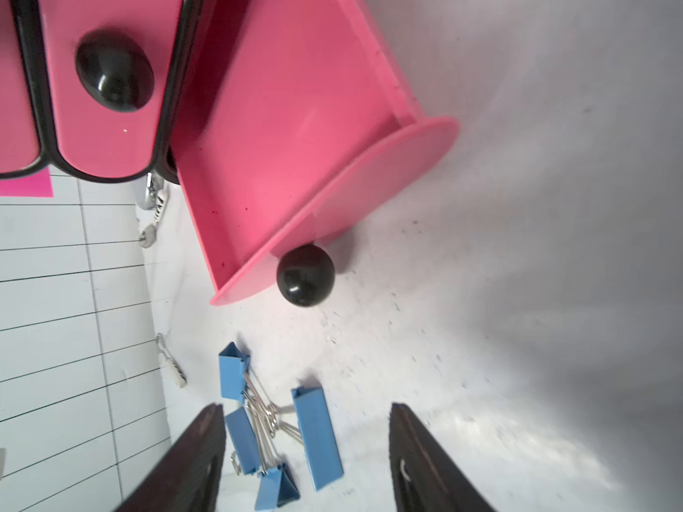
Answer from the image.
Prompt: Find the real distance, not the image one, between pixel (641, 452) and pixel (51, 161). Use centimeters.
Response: 27.8 cm.

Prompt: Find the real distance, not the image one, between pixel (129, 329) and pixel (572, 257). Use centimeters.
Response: 70.0 cm.

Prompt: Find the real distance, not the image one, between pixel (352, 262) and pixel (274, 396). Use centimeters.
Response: 14.4 cm.

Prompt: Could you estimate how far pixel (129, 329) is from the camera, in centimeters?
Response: 55.0 cm.

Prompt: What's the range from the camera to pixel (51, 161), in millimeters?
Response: 150 mm.

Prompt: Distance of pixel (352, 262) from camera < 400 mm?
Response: Yes.

